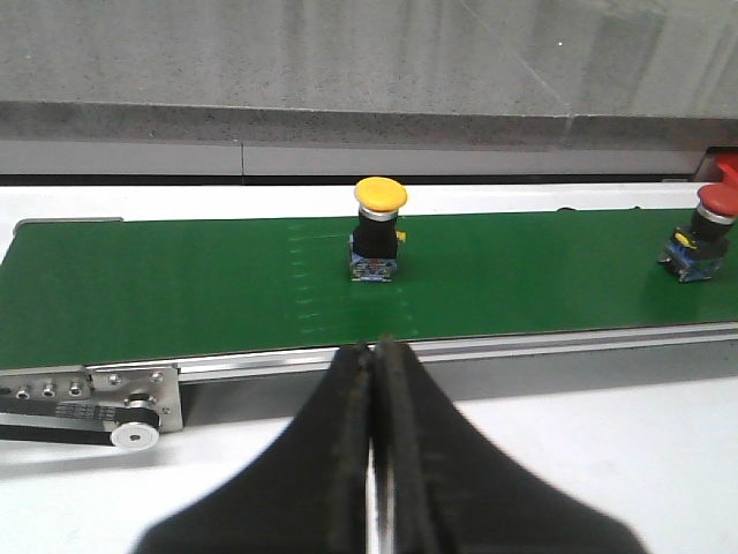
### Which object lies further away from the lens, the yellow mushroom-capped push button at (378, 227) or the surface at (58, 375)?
yellow mushroom-capped push button at (378, 227)

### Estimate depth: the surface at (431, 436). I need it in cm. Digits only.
8.0

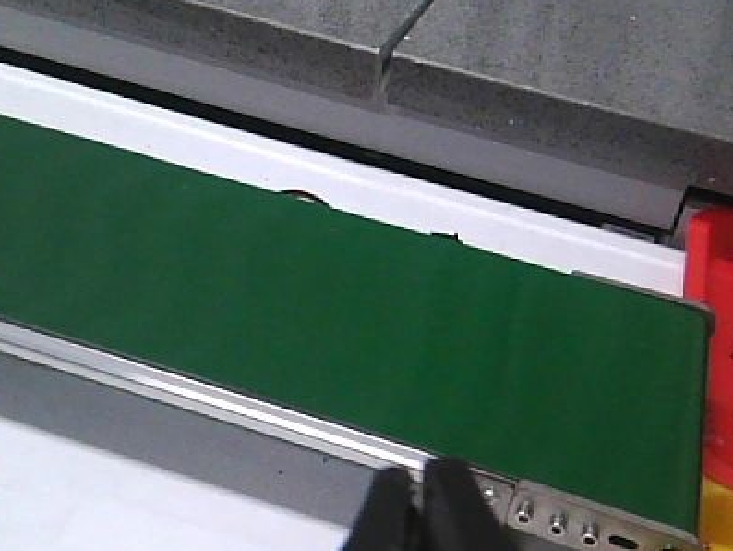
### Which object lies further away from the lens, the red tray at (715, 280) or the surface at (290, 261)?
red tray at (715, 280)

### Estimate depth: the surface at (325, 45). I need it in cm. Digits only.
63.5

